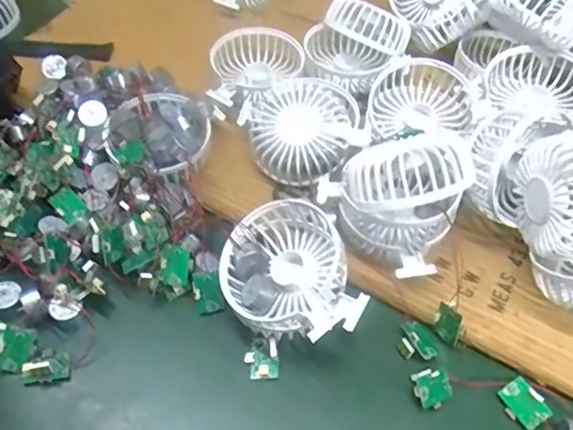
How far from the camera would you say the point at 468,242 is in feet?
1.47

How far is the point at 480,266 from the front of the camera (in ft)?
1.43

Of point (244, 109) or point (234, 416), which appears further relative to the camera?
point (244, 109)

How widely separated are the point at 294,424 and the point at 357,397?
4.8cm

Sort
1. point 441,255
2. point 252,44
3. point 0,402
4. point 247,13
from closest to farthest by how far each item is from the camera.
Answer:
point 0,402, point 441,255, point 252,44, point 247,13

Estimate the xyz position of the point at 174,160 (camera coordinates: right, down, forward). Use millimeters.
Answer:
(-91, -45, 458)

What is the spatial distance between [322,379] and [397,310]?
0.07m

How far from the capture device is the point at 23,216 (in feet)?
1.42

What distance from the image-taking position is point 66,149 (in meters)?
0.47

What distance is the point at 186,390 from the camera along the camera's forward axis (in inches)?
14.94

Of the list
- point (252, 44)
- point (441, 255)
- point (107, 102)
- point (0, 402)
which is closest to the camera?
point (0, 402)

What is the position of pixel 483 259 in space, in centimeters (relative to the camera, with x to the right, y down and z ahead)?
(15.4, 3.5, 43.9)

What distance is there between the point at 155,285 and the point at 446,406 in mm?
221

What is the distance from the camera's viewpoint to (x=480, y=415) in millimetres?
374

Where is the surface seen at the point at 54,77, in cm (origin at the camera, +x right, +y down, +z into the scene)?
(-22.5, -13.3, 54.3)

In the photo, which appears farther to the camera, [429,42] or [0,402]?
[429,42]

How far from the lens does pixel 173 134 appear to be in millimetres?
458

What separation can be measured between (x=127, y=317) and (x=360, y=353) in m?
0.17

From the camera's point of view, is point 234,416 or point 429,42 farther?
point 429,42

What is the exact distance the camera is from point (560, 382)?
382mm

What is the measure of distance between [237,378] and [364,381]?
0.09m

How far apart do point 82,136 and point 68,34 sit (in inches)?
8.85

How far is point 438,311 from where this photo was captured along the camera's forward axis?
39.9 cm
